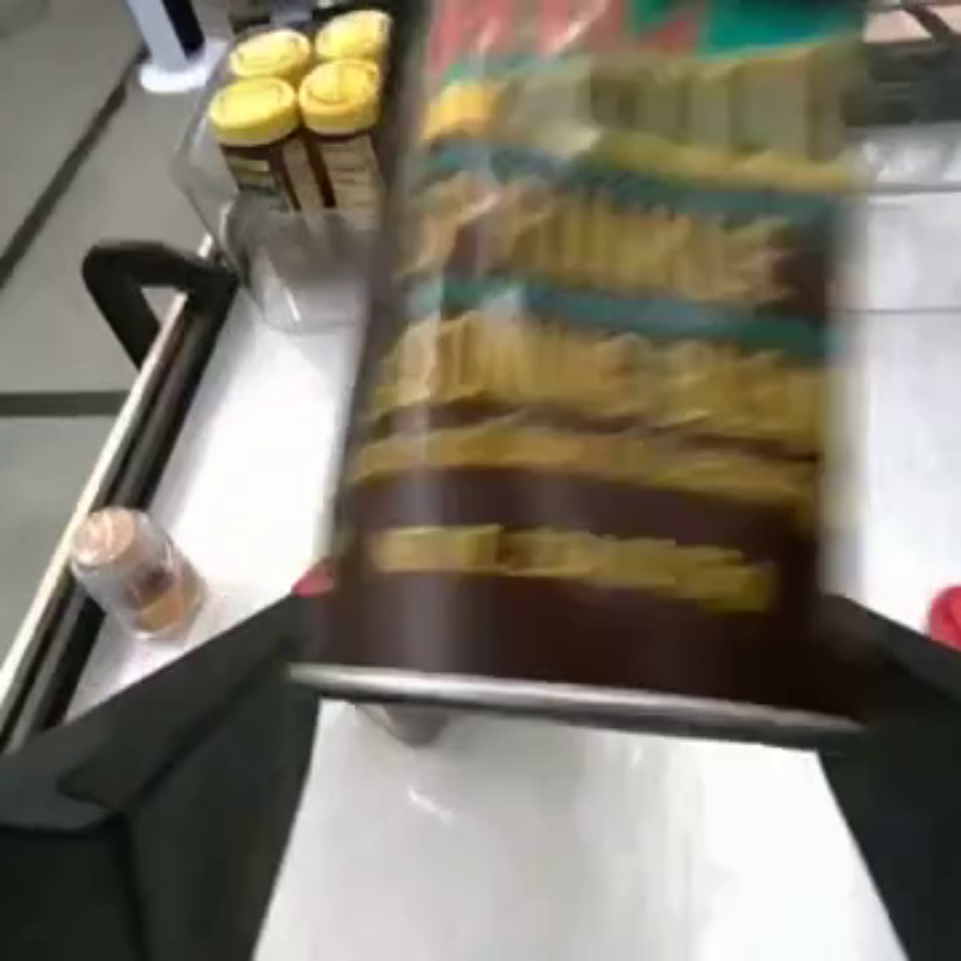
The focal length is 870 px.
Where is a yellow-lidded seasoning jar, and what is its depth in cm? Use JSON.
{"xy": [343, 84], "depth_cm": 45.4}
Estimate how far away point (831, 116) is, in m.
0.079
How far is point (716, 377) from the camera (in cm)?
7.5
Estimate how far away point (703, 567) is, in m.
0.072
